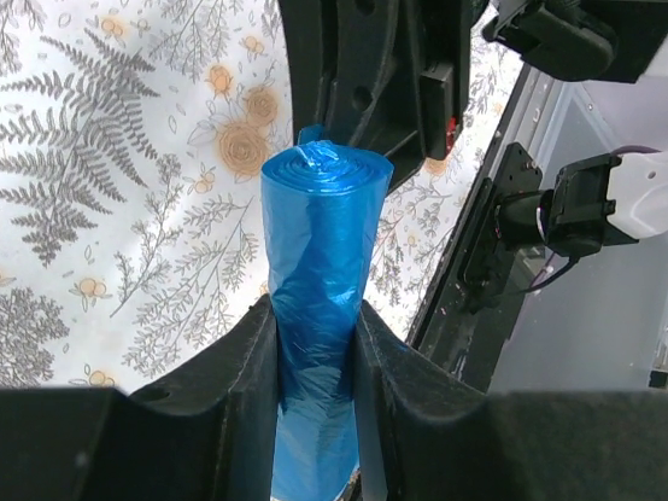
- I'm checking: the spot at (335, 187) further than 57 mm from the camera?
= yes
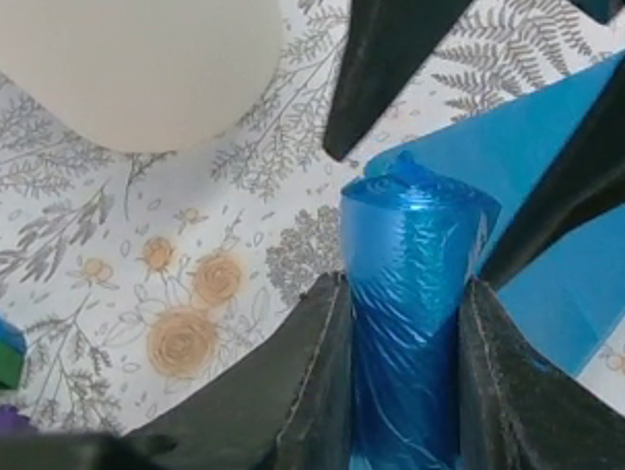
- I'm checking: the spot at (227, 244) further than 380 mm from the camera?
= yes
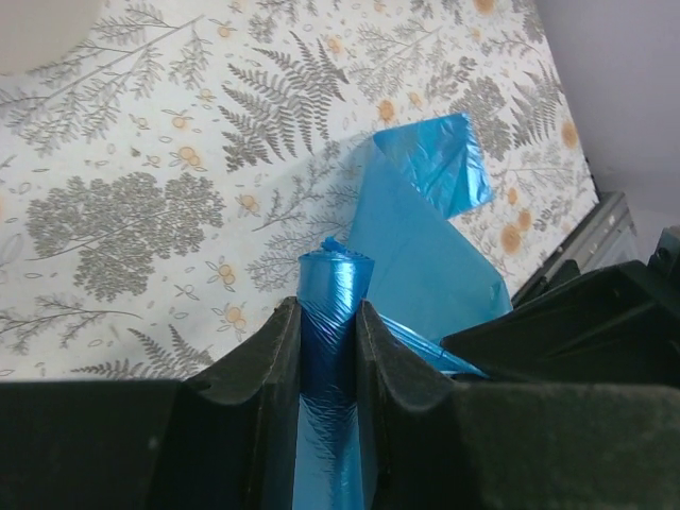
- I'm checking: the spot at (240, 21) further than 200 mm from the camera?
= yes
